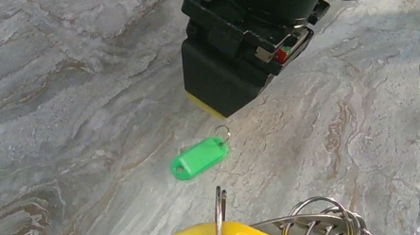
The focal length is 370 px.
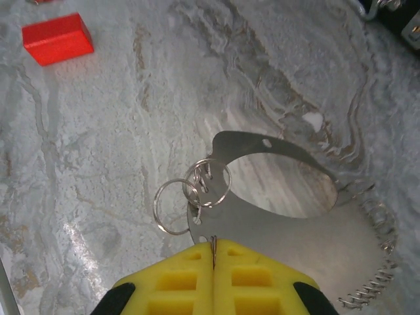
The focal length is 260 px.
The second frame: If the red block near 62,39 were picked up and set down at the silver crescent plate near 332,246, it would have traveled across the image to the right.
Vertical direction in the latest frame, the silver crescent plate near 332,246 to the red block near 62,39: up.
